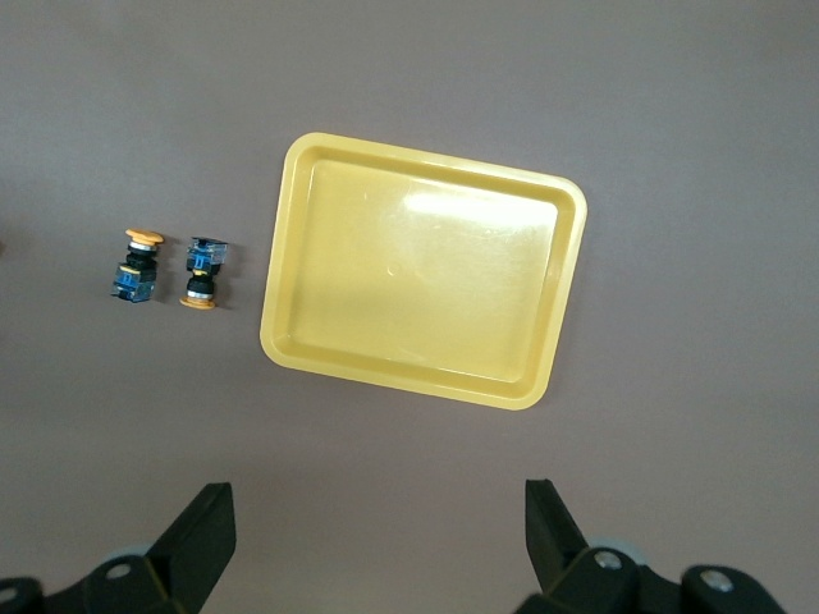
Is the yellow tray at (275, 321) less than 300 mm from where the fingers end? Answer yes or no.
No.
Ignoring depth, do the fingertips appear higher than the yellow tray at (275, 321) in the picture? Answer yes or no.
No.
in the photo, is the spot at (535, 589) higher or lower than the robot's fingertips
Lower.
